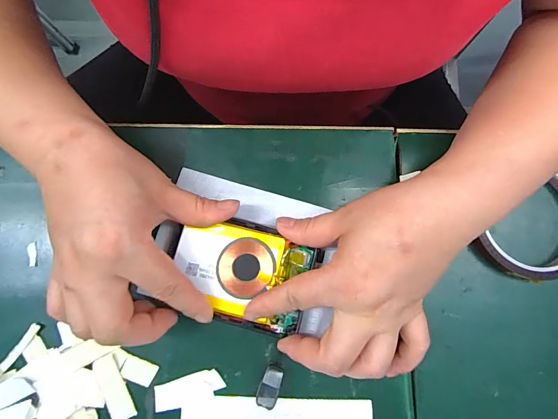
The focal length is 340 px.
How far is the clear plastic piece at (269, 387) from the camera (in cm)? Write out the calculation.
Edge pixels: (275, 364), (263, 408)
Real span ≈ 3.1 cm
Apparent span = √((275 − 263)² + (408 − 364)²) = 46 px
Depth = focal length × real span ÷ apparent span = 340 × 3.1 ÷ 46 = 22.9 cm
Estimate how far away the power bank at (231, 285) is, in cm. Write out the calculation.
Edge pixels: (158, 227), (328, 325)
Real span ≈ 14.3 cm
Apparent span = √((328 − 158)² + (325 − 227)²) = 196 px
Depth = focal length × real span ÷ apparent span = 340 × 14.3 ÷ 196 = 24.8 cm
